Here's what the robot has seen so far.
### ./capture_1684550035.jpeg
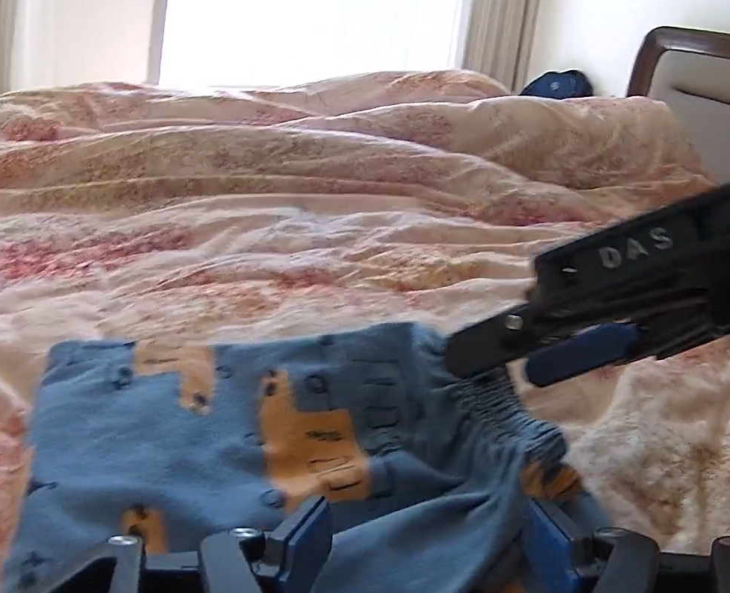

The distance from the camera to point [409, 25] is 118 inches.
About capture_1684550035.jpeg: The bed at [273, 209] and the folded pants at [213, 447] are 15 inches apart.
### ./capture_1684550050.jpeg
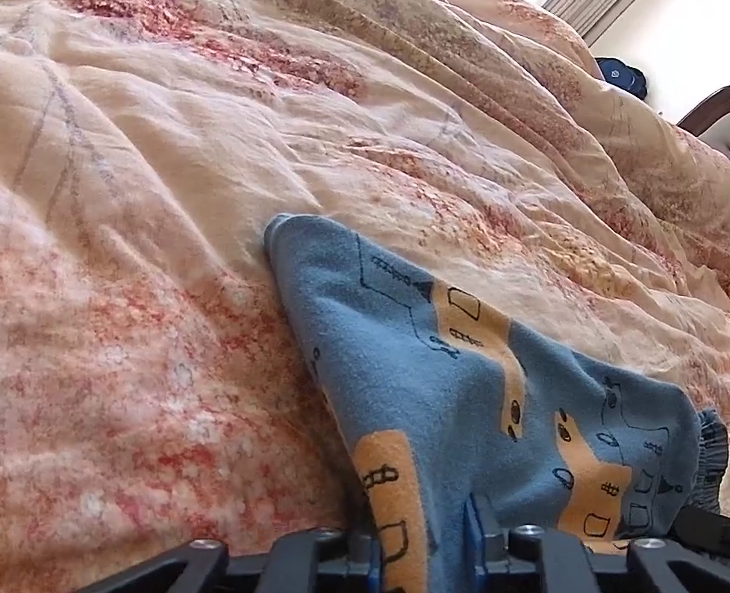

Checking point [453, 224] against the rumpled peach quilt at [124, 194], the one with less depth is the rumpled peach quilt at [124, 194].
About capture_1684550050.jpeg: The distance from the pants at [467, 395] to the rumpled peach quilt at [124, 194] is 5 inches.
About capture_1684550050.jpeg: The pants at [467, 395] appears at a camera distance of 6 inches.
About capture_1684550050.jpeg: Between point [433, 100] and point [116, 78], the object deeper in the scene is point [433, 100].
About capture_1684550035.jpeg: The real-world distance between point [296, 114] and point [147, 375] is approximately 33 inches.
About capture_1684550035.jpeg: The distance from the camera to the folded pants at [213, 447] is 8 inches.
